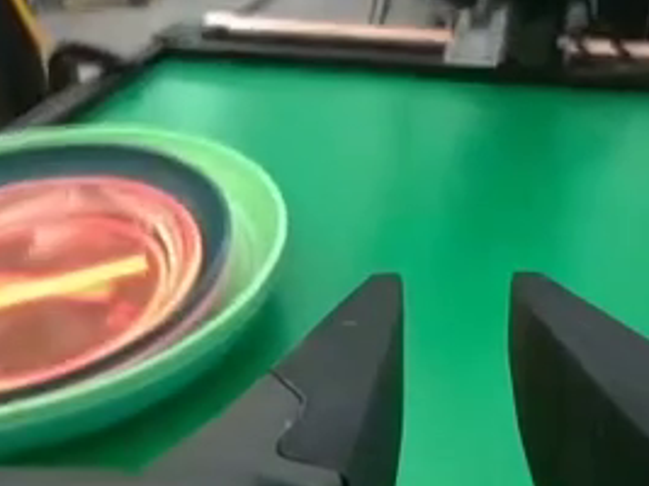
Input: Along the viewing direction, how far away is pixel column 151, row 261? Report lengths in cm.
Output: Around 39.0cm.
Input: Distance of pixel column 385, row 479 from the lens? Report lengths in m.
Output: Around 0.083m.
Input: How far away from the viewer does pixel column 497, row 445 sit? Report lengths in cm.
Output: Around 33.1cm.
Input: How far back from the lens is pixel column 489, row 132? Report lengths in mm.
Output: Around 619mm.
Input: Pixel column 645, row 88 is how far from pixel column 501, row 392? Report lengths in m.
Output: Around 0.448m.
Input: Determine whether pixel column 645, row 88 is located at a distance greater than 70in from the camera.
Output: No.
